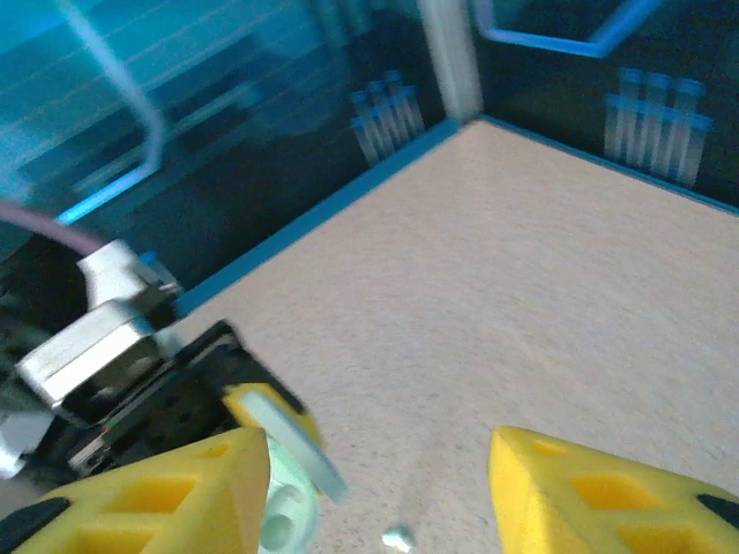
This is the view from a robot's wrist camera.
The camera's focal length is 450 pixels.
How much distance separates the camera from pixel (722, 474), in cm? Around 36.7 cm.
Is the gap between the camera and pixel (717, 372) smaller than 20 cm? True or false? false
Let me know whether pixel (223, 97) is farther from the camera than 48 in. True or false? false
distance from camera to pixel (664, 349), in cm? Maybe 45.0 cm.
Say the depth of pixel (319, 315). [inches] That's 25.4 in.
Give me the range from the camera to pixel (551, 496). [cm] About 6.3 cm from the camera.
